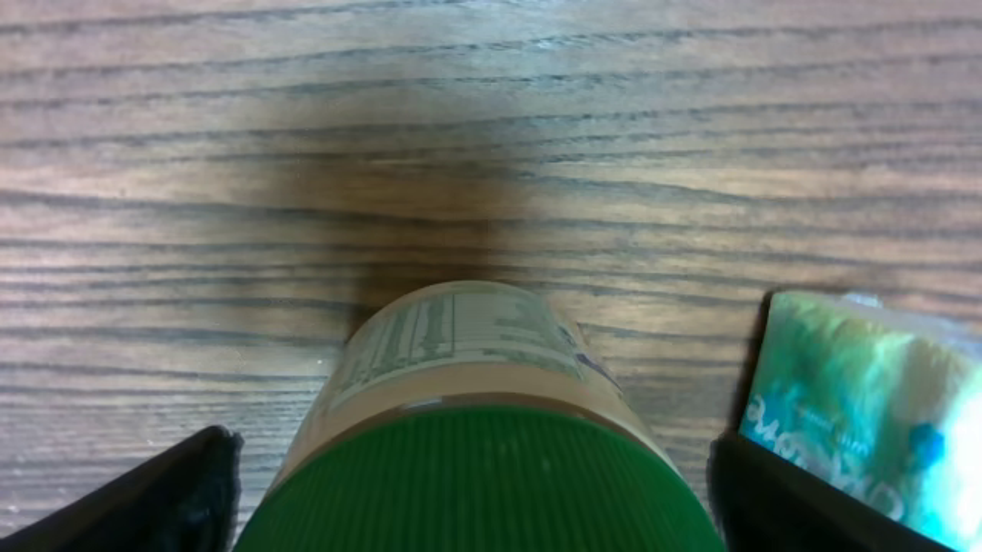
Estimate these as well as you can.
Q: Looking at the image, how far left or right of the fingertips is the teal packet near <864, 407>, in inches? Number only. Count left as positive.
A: -2.9
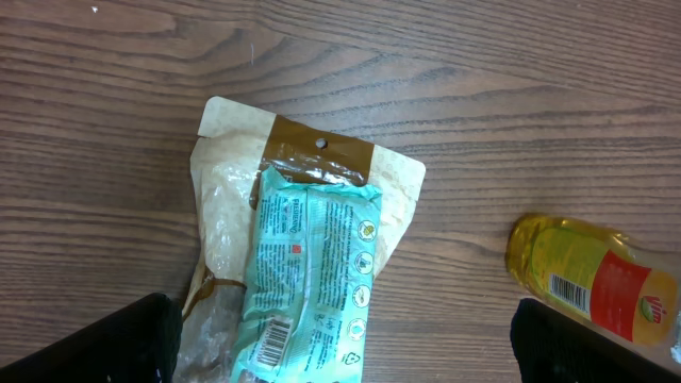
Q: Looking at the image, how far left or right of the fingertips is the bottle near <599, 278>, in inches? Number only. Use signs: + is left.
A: -6.3
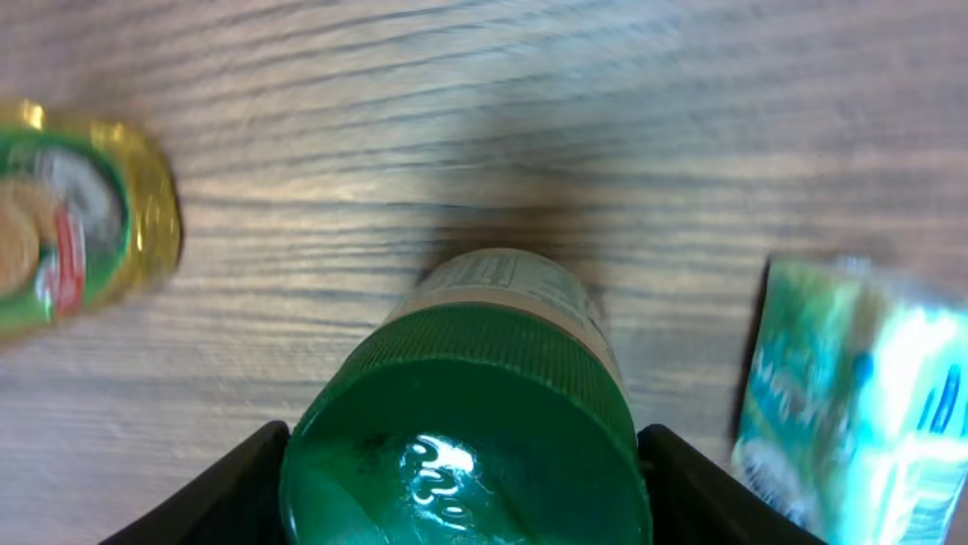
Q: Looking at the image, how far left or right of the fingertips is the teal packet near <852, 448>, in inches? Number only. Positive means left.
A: -3.3
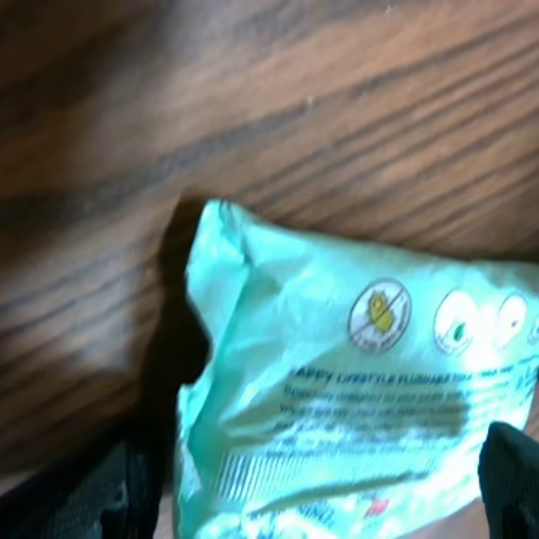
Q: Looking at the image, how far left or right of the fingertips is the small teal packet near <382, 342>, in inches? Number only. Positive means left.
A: -0.5
